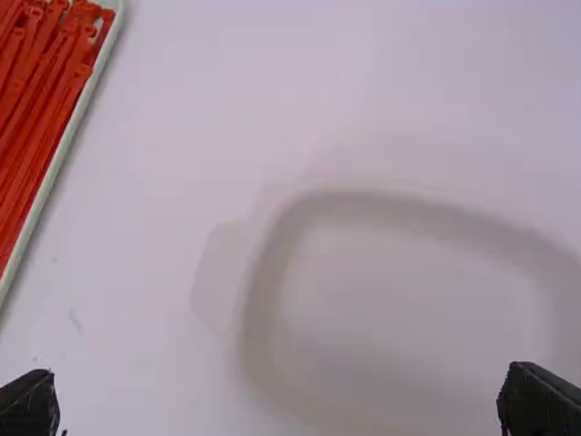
Operator: How much distance separates the camera from the spot at pixel (24, 251)? No need to be exact.
Robot: 301 millimeters
Operator: Camera distance of the white tub at (418, 325)? No need to be exact.
Robot: 273 millimeters
Operator: How far from the camera would you say the spot at pixel (252, 307) is? No need to be exact.
Robot: 283 millimeters
